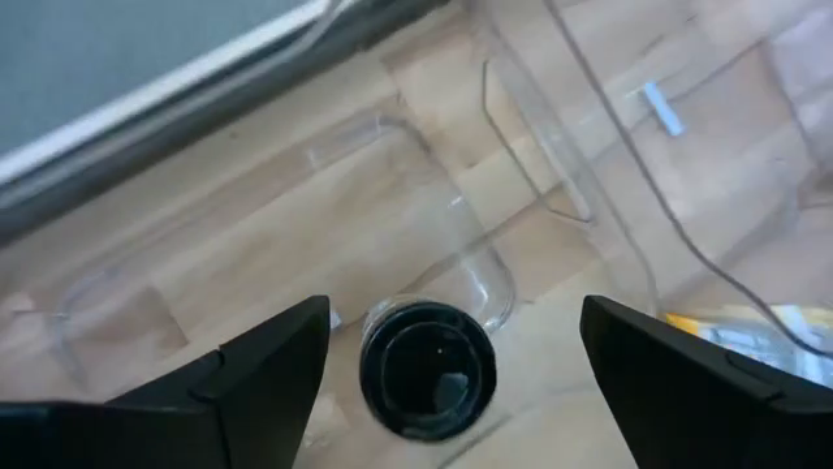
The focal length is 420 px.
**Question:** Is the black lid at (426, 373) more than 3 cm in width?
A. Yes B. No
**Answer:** A

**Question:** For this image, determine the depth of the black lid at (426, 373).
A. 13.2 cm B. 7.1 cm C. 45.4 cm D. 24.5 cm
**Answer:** A

